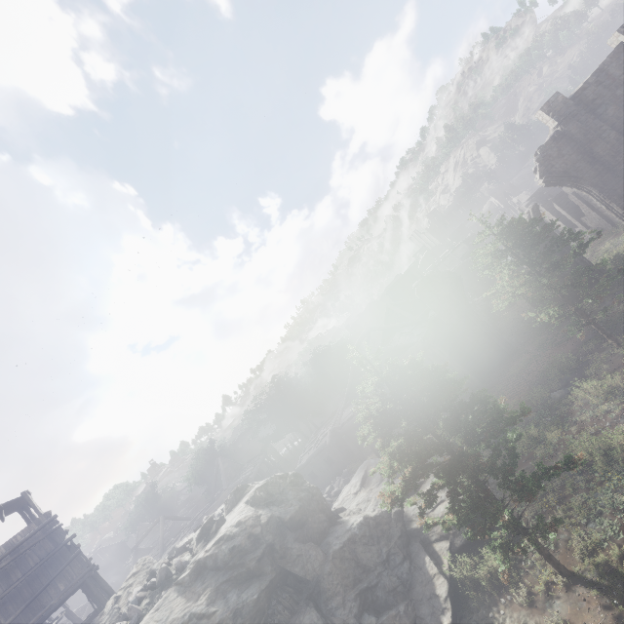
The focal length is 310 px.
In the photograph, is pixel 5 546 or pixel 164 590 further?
pixel 5 546

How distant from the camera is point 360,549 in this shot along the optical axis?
12.0 metres

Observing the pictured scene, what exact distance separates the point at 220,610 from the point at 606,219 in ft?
127

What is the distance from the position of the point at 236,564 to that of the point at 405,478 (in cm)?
716

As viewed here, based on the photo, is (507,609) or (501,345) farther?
(501,345)

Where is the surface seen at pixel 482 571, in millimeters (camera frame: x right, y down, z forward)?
(5517, 8426, 10117)

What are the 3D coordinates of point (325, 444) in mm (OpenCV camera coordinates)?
(1274, 12789, 30203)

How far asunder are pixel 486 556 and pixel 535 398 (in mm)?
8942

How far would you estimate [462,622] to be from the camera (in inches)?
374

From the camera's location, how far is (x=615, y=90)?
1956 centimetres

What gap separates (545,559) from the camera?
857cm

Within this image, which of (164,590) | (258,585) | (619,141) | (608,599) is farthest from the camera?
(619,141)

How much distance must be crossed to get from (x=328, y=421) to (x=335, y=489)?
13939mm

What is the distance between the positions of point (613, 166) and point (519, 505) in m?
22.0

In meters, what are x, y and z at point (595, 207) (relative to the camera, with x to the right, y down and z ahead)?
(25.36, -9.39, 27.94)

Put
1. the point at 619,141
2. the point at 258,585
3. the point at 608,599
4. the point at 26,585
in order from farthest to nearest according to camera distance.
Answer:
the point at 619,141
the point at 26,585
the point at 258,585
the point at 608,599

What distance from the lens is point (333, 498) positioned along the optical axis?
2331cm

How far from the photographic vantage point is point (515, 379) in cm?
1948

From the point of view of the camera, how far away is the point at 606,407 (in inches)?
474

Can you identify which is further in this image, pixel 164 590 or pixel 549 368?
pixel 549 368

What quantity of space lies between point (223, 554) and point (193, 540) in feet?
10.4

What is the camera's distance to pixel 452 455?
842 centimetres

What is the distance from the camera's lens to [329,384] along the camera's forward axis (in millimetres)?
45906
